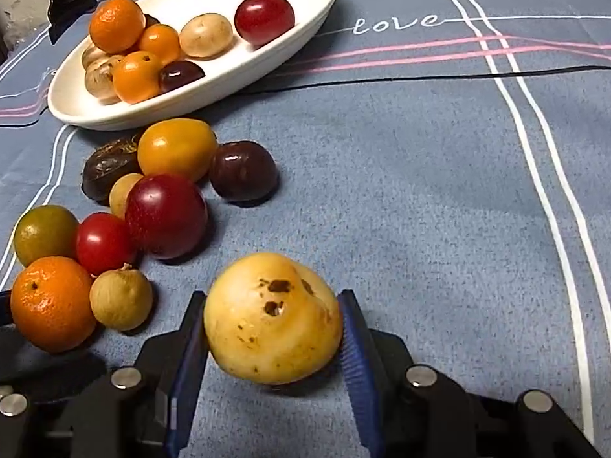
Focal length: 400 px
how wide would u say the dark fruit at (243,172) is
Side to side, the width of the dark fruit at (243,172) is about 3 cm.
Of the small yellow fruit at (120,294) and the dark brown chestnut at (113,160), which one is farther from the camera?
As for the dark brown chestnut at (113,160) and the small yellow fruit at (120,294), the farther away is the dark brown chestnut.
